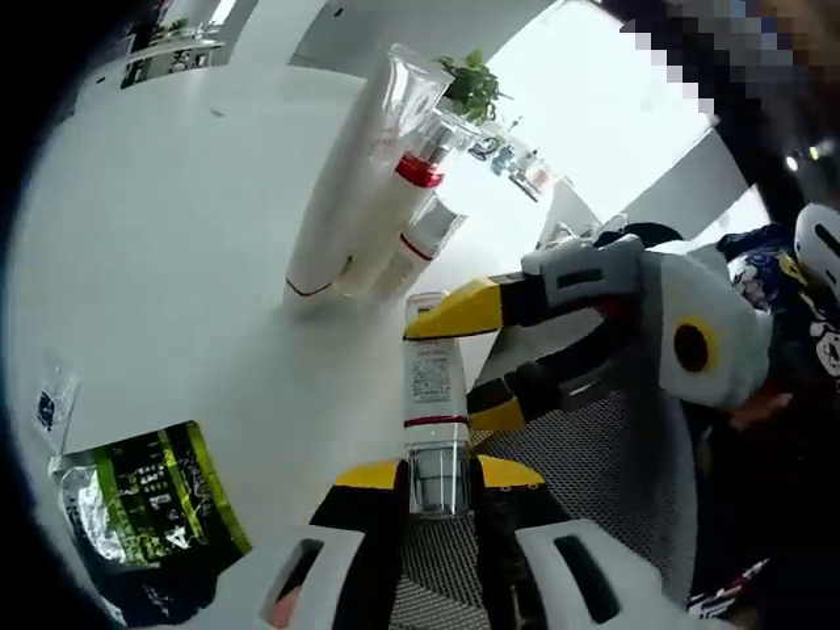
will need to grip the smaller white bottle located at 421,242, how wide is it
around 0.03 meters
